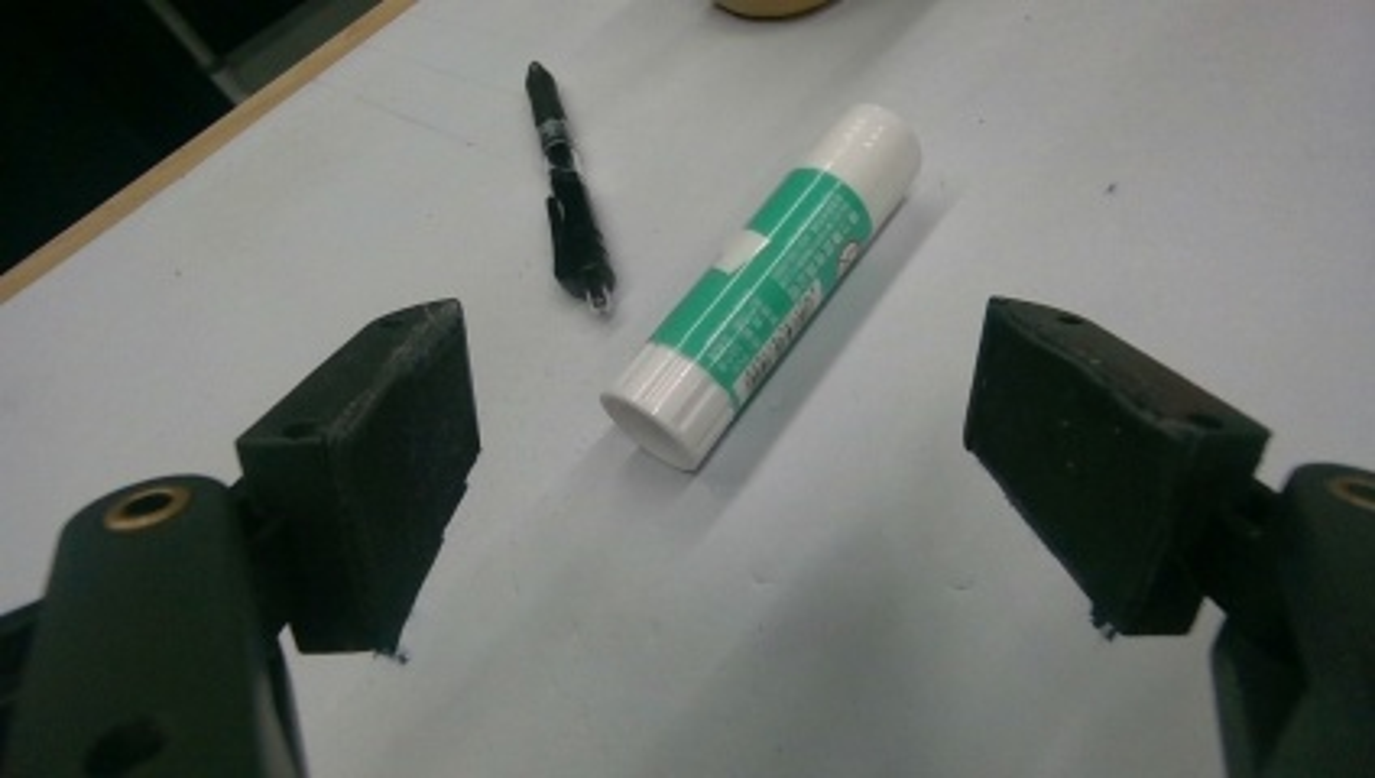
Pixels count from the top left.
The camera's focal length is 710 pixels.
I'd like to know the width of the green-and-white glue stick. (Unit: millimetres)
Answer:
25
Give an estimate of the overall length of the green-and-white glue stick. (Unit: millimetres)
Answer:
98
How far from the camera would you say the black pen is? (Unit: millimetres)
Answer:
217
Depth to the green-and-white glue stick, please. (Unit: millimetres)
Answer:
150
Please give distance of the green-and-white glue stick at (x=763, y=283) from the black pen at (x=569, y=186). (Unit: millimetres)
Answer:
95
